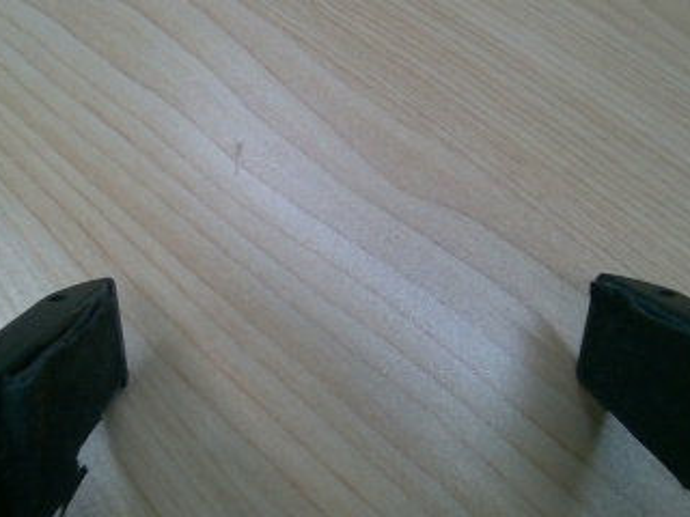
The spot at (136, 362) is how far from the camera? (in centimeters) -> The z-distance from the camera to the spot at (136, 362) is 9.6 centimeters.
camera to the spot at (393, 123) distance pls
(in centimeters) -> From the lens, the spot at (393, 123) is about 12.7 centimeters away.
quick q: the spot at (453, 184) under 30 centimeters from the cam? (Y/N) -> Y
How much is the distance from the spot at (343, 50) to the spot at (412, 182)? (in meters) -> Straight-line distance, the spot at (343, 50) to the spot at (412, 182): 0.048 meters.
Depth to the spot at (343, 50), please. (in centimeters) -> Looking through the camera, the spot at (343, 50) is about 13.7 centimeters away.
